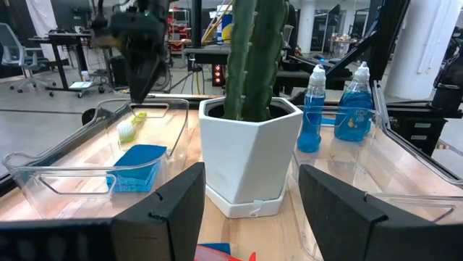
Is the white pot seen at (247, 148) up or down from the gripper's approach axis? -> down
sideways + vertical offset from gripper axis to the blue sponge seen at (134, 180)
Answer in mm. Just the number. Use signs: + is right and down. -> [-159, +131]
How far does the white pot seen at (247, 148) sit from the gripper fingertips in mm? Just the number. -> 168
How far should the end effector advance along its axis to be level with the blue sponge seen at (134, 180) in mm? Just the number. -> 206
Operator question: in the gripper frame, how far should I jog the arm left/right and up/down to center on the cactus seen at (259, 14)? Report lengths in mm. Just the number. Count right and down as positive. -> [+17, -88]
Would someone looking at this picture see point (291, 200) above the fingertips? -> no
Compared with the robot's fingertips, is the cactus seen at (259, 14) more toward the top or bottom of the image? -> top
